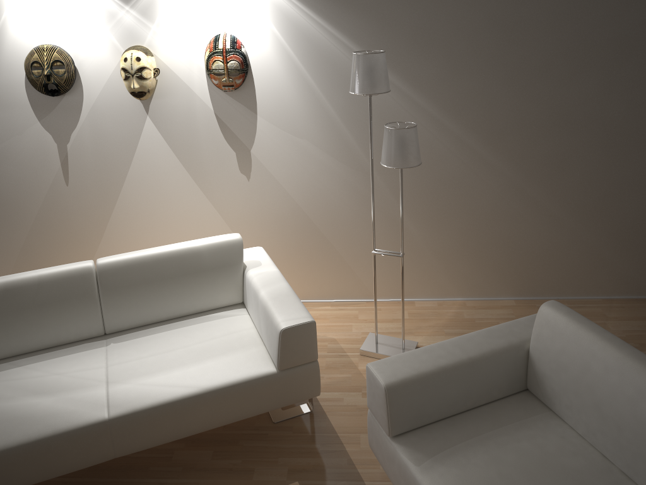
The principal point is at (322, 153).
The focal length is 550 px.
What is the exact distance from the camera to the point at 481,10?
3127 millimetres

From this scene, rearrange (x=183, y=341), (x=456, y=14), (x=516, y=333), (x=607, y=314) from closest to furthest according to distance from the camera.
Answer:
(x=516, y=333), (x=183, y=341), (x=456, y=14), (x=607, y=314)

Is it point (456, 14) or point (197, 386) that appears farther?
point (456, 14)

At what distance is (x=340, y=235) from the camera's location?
139 inches

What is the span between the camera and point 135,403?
2.22 metres

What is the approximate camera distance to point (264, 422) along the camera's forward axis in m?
2.62

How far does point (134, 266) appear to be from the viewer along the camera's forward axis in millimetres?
2733

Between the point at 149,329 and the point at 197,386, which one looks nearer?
the point at 197,386

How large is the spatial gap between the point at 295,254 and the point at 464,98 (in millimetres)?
1448

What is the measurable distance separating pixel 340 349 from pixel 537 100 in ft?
6.03

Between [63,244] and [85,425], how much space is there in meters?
1.80

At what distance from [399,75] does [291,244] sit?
1275 millimetres

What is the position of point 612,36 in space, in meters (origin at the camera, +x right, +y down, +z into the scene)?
(1.64, -0.66, 3.12)

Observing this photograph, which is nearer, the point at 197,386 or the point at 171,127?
the point at 197,386

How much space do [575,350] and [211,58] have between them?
2372mm

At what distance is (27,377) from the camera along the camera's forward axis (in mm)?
2395

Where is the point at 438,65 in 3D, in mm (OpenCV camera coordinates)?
(671, -513, 3221)

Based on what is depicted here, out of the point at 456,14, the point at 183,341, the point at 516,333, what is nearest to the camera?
the point at 516,333

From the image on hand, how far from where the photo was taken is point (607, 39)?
313 centimetres

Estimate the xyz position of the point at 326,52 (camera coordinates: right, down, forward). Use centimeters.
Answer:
(2, -59, 324)

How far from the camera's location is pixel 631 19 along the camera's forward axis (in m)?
3.09

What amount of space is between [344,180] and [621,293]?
75.5 inches

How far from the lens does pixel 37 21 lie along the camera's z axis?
10.8 feet
